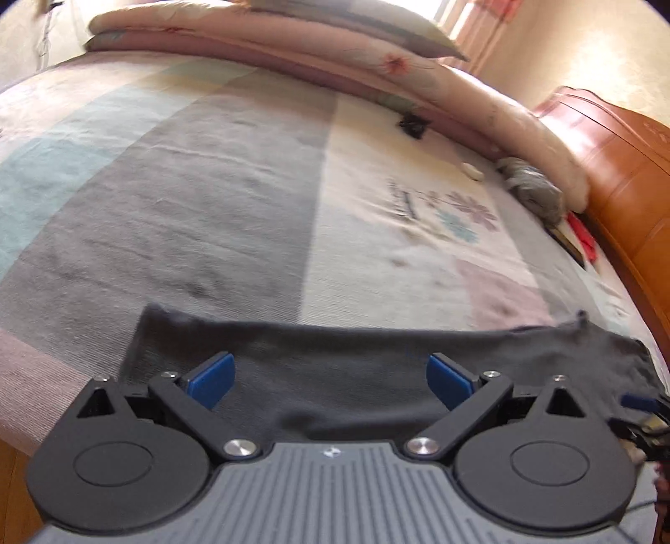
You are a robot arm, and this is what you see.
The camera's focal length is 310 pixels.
1. What's the depth of the surface at (591, 319) in this frame? Tell me briefly.
Roughly 41.0 centimeters from the viewpoint.
2. What's the depth of the surface at (520, 299) in this frame? Tell me briefly.
Roughly 35.0 centimeters from the viewpoint.
3. What's the depth of the surface at (478, 156) in this frame? Tell me briefly.
Roughly 81.7 centimeters from the viewpoint.
4. What's the depth of the surface at (132, 413) in this frame? Tell me briefly.
Roughly 6.8 centimeters from the viewpoint.
